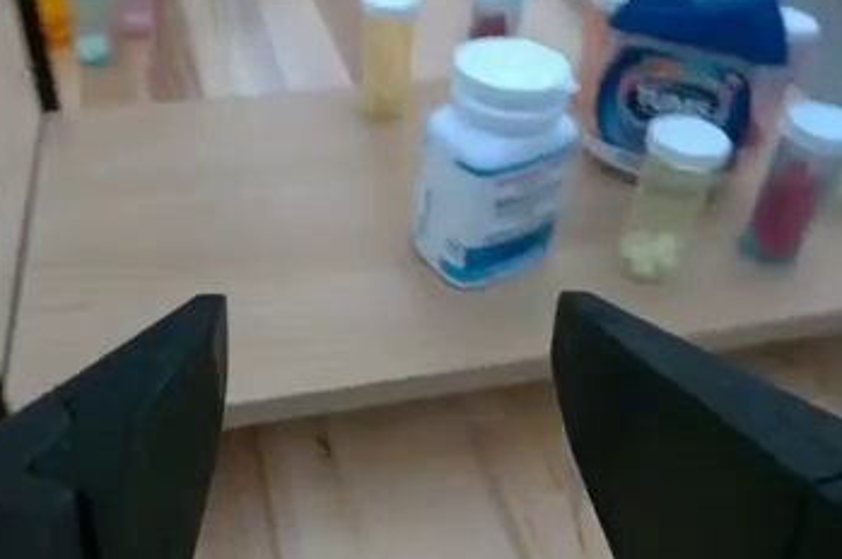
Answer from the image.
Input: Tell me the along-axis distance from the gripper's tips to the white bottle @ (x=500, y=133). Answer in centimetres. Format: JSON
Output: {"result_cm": 15.5}
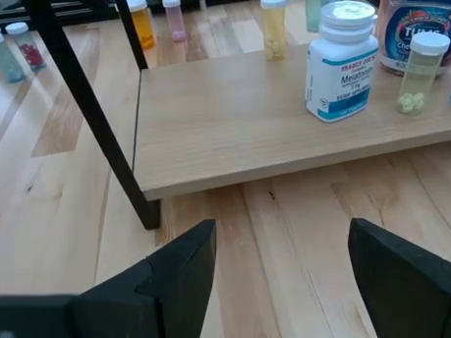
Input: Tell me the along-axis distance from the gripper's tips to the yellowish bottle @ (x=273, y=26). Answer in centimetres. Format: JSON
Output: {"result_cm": 28.0}
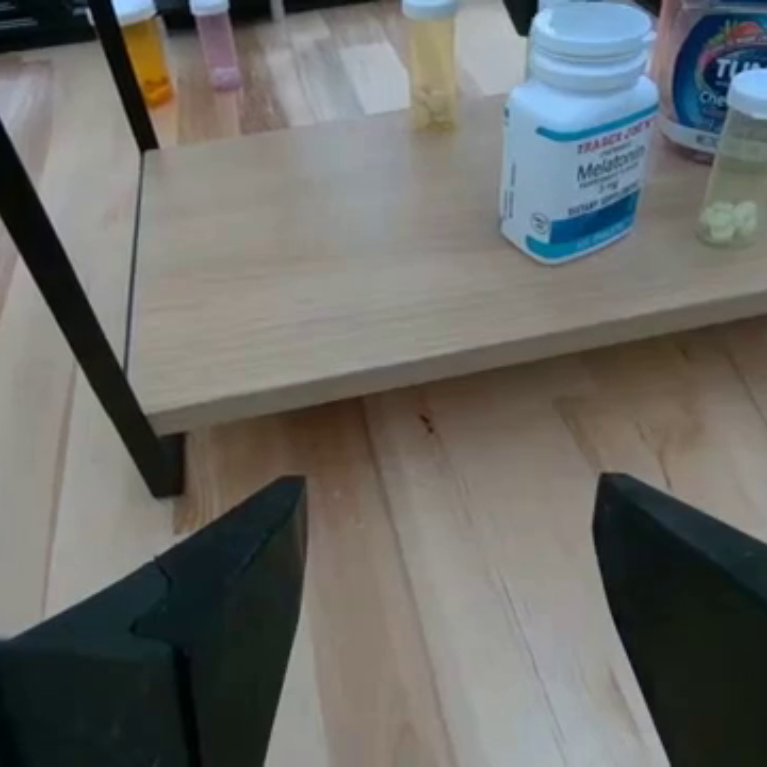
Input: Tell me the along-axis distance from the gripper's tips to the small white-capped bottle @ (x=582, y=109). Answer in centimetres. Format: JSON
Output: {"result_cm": 15.7}
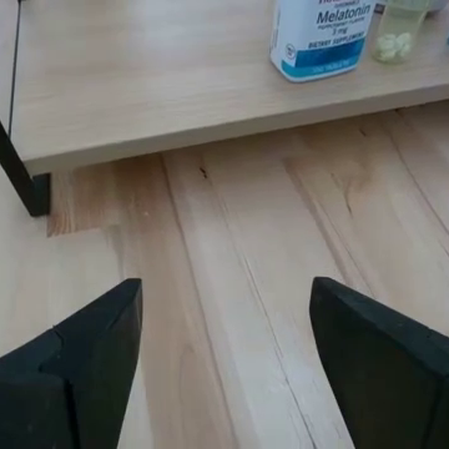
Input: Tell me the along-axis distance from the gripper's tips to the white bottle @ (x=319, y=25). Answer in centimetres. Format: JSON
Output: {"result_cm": 14.6}
